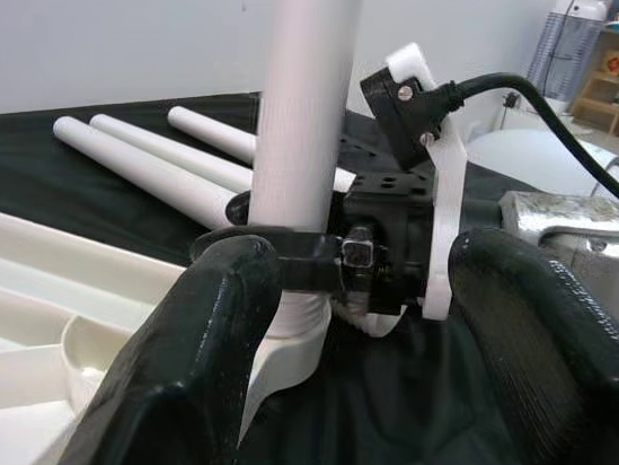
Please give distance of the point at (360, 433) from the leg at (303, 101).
17.6 centimeters.
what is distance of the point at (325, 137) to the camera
19.5 centimeters.
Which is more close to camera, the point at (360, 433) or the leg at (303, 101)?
The leg at (303, 101).
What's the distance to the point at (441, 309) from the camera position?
20.2 centimeters.
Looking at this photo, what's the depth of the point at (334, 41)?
18.5 centimeters.
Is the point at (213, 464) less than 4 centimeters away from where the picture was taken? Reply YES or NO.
NO.
